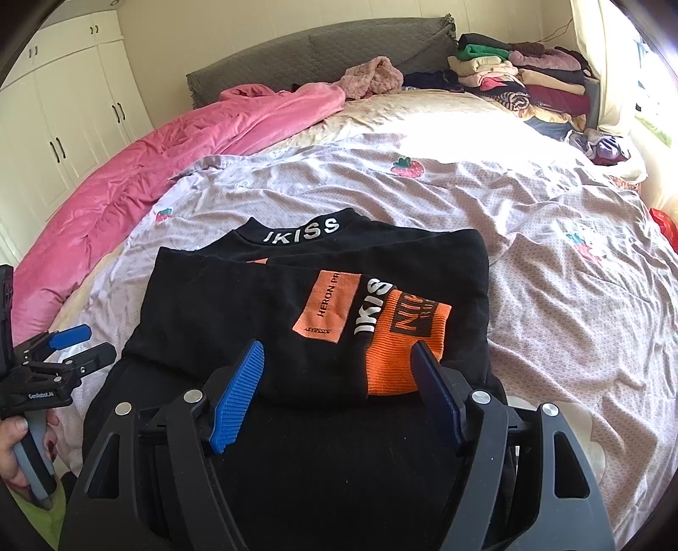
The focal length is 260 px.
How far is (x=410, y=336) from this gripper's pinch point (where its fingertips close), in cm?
7.1

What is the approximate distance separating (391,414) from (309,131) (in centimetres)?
90.2

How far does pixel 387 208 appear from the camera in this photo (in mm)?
318

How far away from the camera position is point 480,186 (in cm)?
32.9

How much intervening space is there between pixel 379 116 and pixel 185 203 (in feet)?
2.328

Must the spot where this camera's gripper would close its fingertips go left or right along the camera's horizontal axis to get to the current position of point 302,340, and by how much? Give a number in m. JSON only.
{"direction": "left", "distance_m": 0.028}

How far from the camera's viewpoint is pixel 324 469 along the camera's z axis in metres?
0.135

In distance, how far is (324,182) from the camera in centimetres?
40.9

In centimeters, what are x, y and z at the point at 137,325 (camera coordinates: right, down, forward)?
(-27.0, 6.3, 27.1)

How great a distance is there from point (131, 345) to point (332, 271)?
24.7cm

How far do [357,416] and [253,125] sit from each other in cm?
91.4

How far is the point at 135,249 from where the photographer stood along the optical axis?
17.44 inches

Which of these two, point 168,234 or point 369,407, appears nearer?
point 369,407

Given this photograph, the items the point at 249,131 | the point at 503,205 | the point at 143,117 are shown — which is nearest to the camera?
the point at 503,205

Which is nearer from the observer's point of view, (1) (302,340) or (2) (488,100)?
(1) (302,340)

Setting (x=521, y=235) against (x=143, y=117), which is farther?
(x=143, y=117)

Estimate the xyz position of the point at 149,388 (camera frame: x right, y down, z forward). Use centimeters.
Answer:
(-18.8, 11.0, 19.3)

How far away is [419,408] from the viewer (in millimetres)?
149

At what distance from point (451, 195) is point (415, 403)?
288mm

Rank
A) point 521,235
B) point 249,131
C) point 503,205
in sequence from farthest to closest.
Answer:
point 249,131
point 503,205
point 521,235

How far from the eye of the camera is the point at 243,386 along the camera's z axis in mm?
91

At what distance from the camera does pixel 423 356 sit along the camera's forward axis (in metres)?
0.101

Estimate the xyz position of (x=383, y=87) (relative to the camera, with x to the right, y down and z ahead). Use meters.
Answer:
(0.275, -1.129, 1.221)

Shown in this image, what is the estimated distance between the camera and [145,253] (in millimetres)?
410

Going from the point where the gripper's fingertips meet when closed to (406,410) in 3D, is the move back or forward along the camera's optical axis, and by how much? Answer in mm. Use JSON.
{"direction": "forward", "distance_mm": 22}

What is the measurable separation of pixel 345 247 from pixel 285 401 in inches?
6.60

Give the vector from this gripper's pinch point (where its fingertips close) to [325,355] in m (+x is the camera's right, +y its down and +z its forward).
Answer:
(-0.010, 0.020, 0.056)
